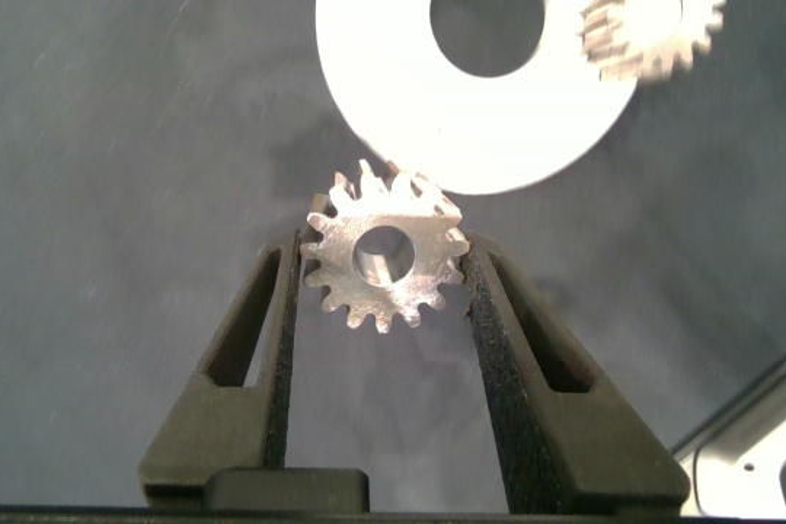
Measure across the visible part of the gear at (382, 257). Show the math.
Physical span ≈ 3.6 cm
Endpoints: (370, 313), (401, 173)
Span in pixels = sqrt((401 - 370)^2 + (313 - 173)^2) = 143 px
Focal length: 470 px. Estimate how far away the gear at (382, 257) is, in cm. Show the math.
Depth = focal length * physical span / span in pixels = 470 * 3.6 / 143 = 11.8 cm
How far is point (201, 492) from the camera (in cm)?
6.4
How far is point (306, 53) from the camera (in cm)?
19.2
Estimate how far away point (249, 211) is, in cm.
20.7
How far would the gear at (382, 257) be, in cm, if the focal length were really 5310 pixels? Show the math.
Depth = focal length * physical span / span in pixels = 5310 * 3.6 / 143 = 133.7 cm
